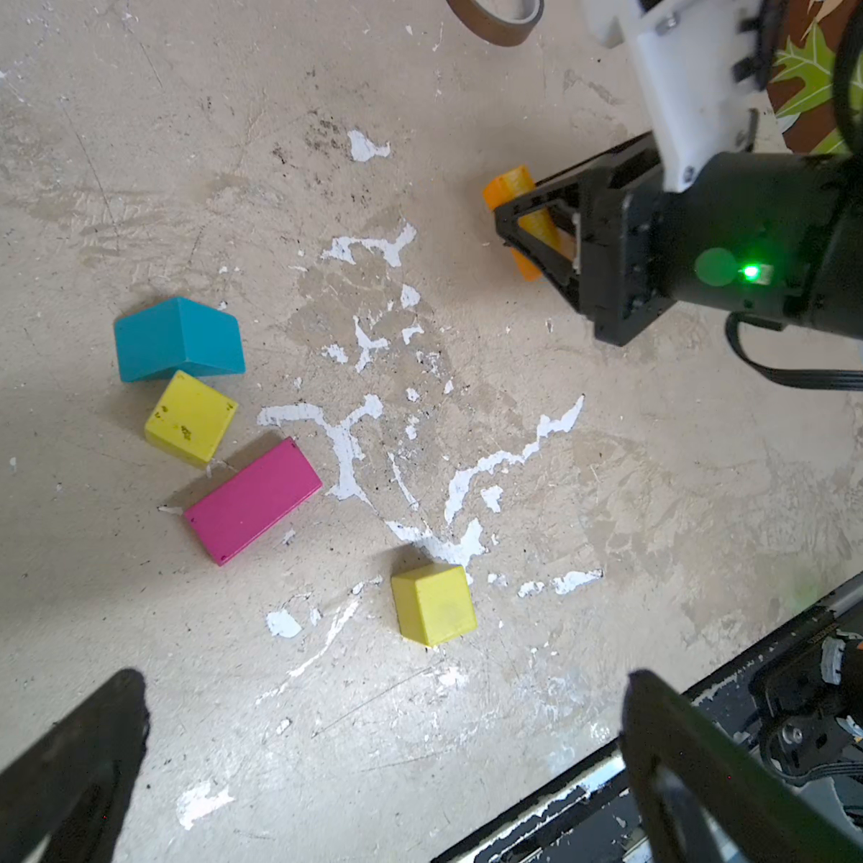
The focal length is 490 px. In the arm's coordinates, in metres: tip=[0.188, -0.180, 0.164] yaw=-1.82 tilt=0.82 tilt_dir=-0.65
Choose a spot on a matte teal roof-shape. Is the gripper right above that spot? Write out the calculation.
Matte teal roof-shape: at (179, 340)
Spot straight below the gripper: (252, 626)
Gap right in the image ≈ -0.045 m
Gap up in the image ≈ 0.117 m
Image right, in the arm's axes = (cos(yaw), sin(yaw)) = (cos(-1.82), sin(-1.82)) = (-0.247, -0.969)
Image up, in the arm's axes = (-sin(yaw), cos(yaw)) = (0.969, -0.247)
Move = gap right × image right + gap up × image up = -0.045 × (-0.247, -0.969) + 0.117 × (0.969, -0.247) = (0.124, 0.015) m
Target = tip + move = (0.188, -0.180) + (0.124, 0.015) = (0.312, -0.165) m
Length of the move = √(0.124² + 0.015²) = 0.125 m
Lined up (within 0.02 m)? 0.125 ≥ 0.02, so no
